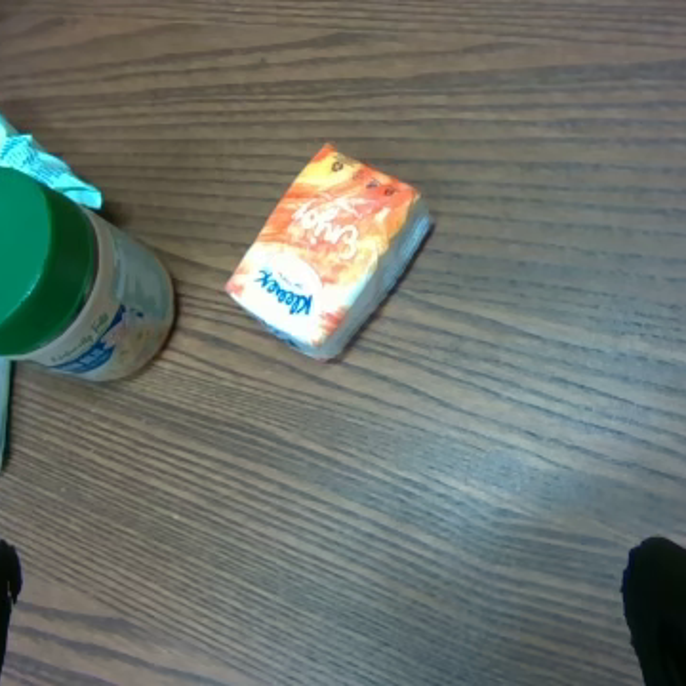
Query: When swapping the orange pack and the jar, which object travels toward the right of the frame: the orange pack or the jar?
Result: The jar
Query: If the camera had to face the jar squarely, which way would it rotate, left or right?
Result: Left
